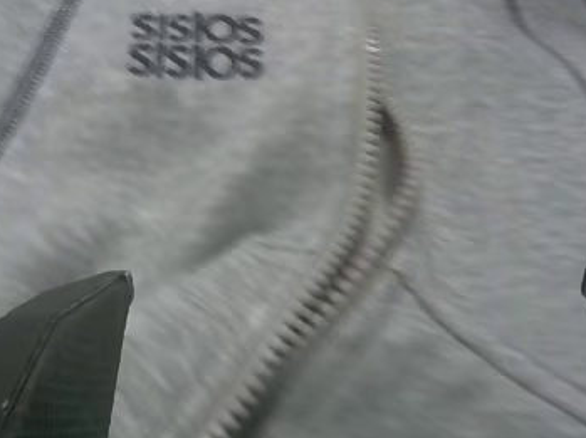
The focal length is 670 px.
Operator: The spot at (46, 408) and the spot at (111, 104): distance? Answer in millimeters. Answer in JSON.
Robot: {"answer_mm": 139}
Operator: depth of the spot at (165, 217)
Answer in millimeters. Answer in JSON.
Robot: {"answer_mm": 178}
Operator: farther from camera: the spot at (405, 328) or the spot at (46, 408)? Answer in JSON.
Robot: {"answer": "spot at (405, 328)"}
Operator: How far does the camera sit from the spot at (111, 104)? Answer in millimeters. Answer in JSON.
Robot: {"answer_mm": 194}
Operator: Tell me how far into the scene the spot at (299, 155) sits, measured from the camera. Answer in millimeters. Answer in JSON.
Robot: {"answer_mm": 189}
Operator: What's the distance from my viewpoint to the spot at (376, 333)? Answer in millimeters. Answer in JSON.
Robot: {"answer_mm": 169}
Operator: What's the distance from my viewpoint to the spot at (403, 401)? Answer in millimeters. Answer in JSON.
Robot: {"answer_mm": 166}
